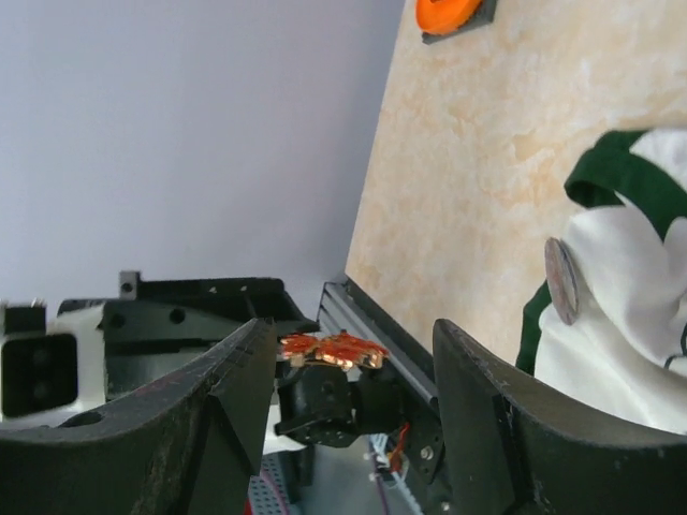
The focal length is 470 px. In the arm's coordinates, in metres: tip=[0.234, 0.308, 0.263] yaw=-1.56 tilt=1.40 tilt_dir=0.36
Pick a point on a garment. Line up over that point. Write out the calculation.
Garment: at (686, 354)
Going straight down, the gripper lands at: (629, 348)
Gap right in the image ≈ 0.023 m
Gap up in the image ≈ -0.005 m
Image right, in the arm's axes = (cos(yaw), sin(yaw)) = (cos(-1.56), sin(-1.56)) = (0.011, -1.000)
Image up, in the arm's axes = (-sin(yaw), cos(yaw)) = (1.000, 0.011)
Move = gap right × image right + gap up × image up = 0.023 × (0.011, -1.000) + (-0.005) × (1.000, 0.011) = (-0.005, -0.023) m
Goal = tip + move = (0.234, 0.308) + (-0.005, -0.023) = (0.229, 0.285) m
Distance to move = √((-0.005)² + (-0.023)²) = 0.024 m
Lined up before moving (within 0.02 m)? 0.024 ≥ 0.02, so no
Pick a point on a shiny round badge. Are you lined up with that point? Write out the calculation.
Shiny round badge: at (560, 263)
Going straight down, the gripper lands at: (629, 348)
Gap right in the image ≈ -0.008 m
Gap up in the image ≈ 0.039 m
Image right, in the arm's axes = (cos(yaw), sin(yaw)) = (cos(-1.56), sin(-1.56)) = (0.011, -1.000)
Image up, in the arm's axes = (-sin(yaw), cos(yaw)) = (1.000, 0.011)
Move = gap right × image right + gap up × image up = -0.008 × (0.011, -1.000) + 0.039 × (1.000, 0.011) = (0.039, 0.008) m
Goal = tip + move = (0.234, 0.308) + (0.039, 0.008) = (0.273, 0.316) m
Distance to move = √(0.039² + 0.008²) = 0.040 m
Lined up (within 0.02 m)? 0.040 ≥ 0.02, so no
